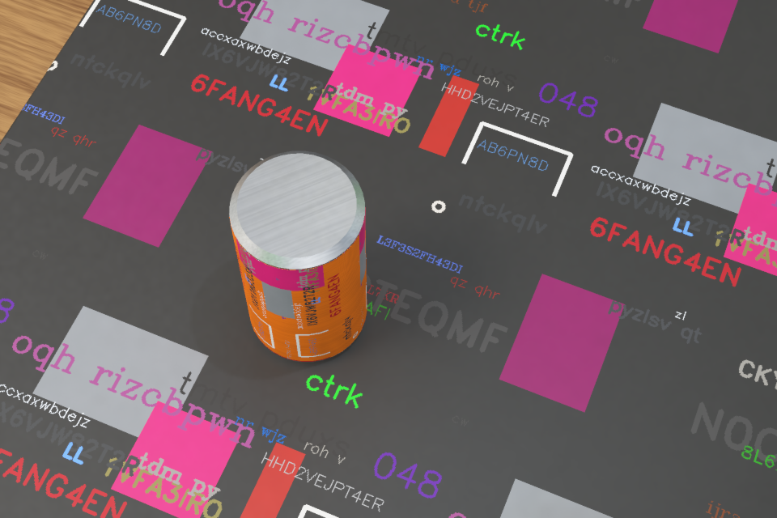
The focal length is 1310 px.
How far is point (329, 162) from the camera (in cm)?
64.4
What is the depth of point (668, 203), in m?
0.78
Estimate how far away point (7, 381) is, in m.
0.72
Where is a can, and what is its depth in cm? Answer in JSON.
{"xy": [302, 253], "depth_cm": 62.1}
